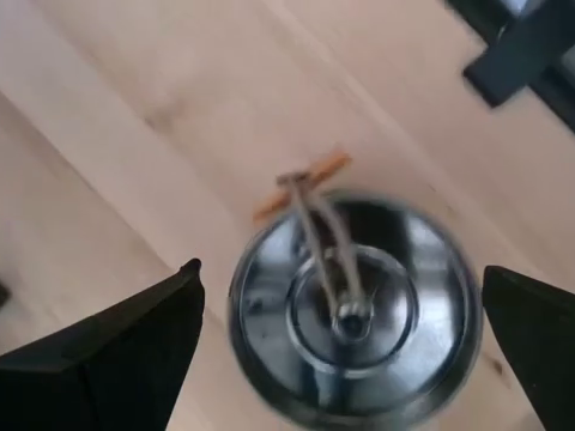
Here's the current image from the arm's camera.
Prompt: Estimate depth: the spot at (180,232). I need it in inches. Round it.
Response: 8 inches.

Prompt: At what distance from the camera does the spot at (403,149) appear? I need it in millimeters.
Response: 196 millimeters.

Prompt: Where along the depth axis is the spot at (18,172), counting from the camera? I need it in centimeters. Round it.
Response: 22 centimeters.

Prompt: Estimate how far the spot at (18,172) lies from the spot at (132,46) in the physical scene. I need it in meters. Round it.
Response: 0.10 meters.

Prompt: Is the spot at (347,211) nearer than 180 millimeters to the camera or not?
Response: Yes.

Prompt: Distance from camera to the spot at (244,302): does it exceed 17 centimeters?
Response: No.

